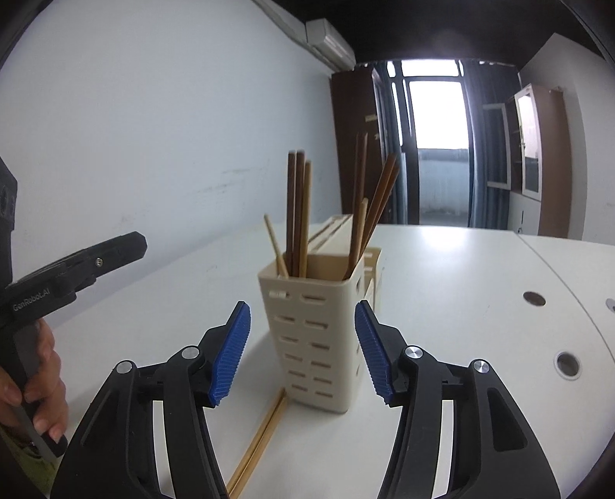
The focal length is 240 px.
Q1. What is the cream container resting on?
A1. a white table

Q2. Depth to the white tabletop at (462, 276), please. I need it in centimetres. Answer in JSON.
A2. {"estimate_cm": 40.3}

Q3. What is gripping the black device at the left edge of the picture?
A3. a person's hand

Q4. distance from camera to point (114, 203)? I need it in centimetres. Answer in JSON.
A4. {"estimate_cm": 53.2}

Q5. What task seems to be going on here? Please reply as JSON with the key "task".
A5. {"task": "putting chopsticks into a holder"}

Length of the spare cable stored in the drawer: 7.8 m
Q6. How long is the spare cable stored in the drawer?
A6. The spare cable is 7.8 m long.

